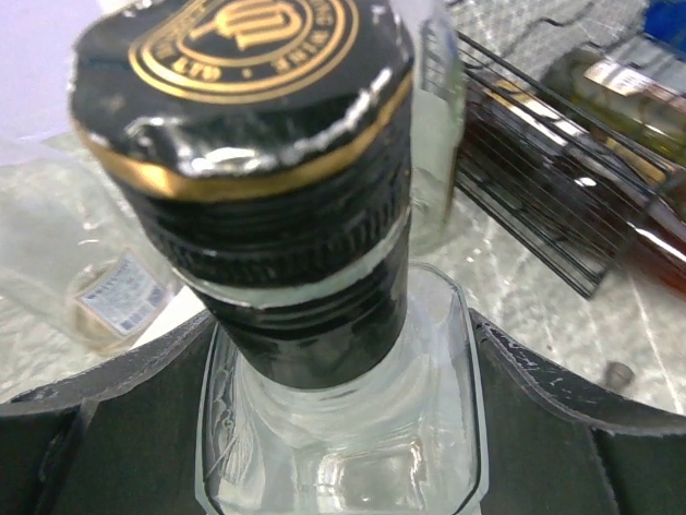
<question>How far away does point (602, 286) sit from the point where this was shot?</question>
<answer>about 36.1 centimetres</answer>
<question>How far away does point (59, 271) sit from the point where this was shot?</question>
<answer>about 30.5 centimetres</answer>
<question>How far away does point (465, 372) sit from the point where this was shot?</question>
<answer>about 11.9 centimetres</answer>
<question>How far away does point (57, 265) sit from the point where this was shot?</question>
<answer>about 30.4 centimetres</answer>
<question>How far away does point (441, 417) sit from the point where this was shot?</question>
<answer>about 11.2 centimetres</answer>
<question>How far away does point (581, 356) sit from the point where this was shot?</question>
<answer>about 33.3 centimetres</answer>
